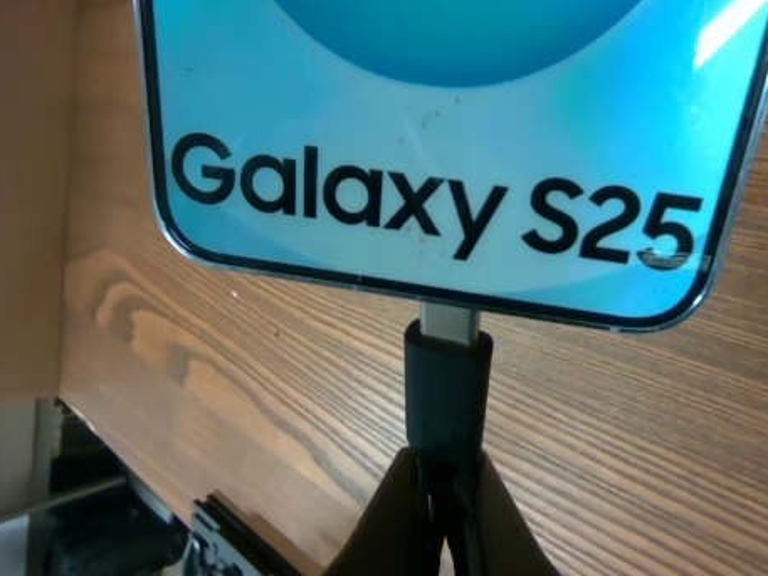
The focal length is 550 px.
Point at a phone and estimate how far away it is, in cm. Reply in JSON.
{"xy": [461, 138], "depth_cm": 5.8}
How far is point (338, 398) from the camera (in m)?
0.41
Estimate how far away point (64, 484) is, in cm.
187.8
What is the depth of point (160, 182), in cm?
6.5
